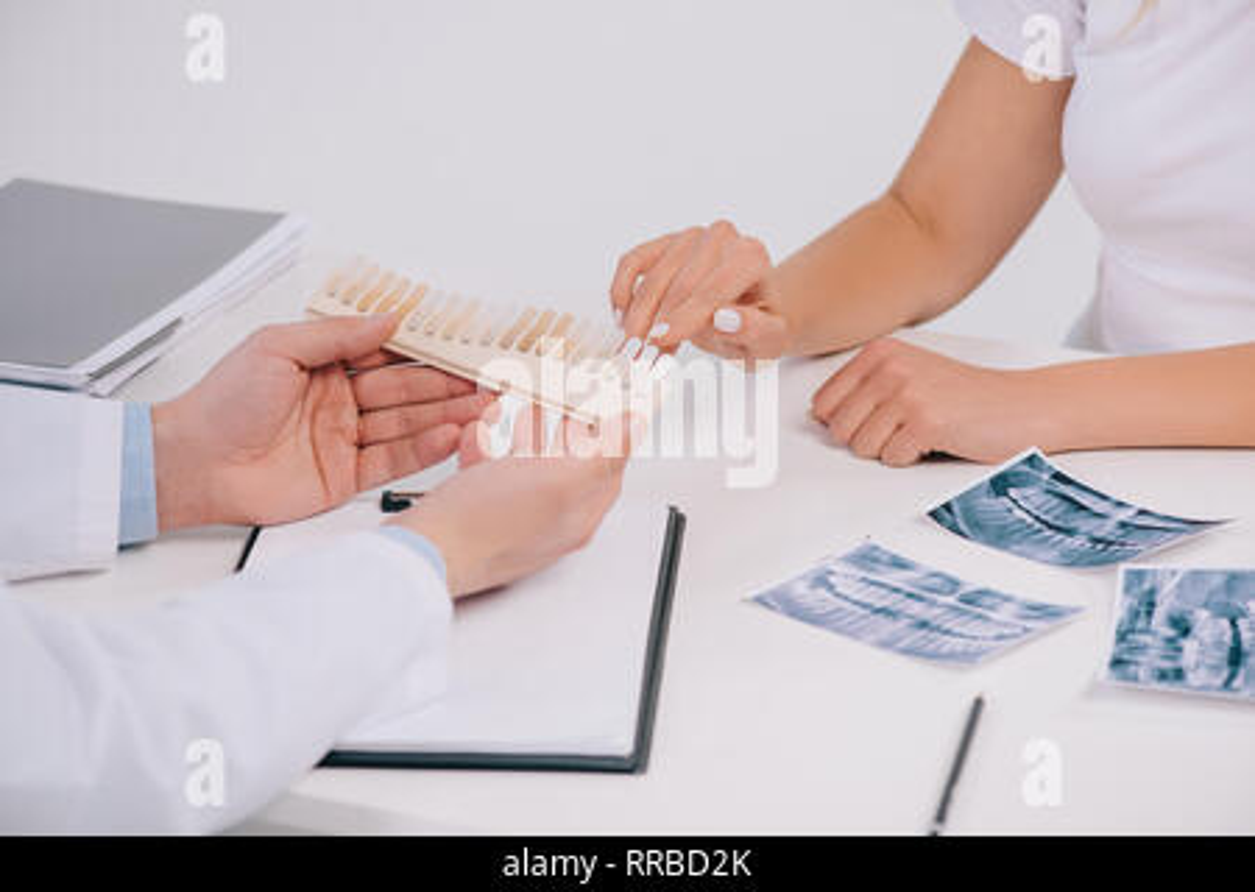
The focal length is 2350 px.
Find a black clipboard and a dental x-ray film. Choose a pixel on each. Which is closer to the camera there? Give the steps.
Black clipboard: at (553, 762), depth ≈ 109.2 cm
Dental x-ray film: at (910, 609), depth ≈ 121.2 cm
Depths: 109.2 < 121.2
Answer: black clipboard
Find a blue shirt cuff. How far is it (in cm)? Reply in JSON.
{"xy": [138, 478], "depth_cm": 128.7}
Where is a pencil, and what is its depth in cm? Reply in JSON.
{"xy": [957, 765], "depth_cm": 109.0}
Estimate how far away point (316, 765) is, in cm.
110.0
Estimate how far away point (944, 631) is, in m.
1.191
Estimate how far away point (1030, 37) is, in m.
1.555
